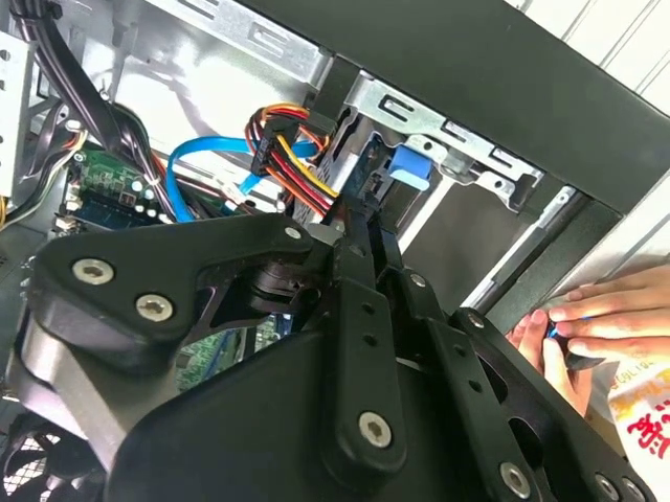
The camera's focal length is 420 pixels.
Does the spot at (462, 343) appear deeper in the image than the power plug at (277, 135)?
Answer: No.
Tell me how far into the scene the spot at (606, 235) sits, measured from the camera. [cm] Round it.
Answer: About 17 cm.
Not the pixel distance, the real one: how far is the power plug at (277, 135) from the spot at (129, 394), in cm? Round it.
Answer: My estimate is 12 cm.
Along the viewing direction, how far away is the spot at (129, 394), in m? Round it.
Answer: That's 0.07 m.
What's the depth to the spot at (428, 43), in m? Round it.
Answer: That's 0.13 m.
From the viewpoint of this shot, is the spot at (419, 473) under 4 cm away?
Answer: No.
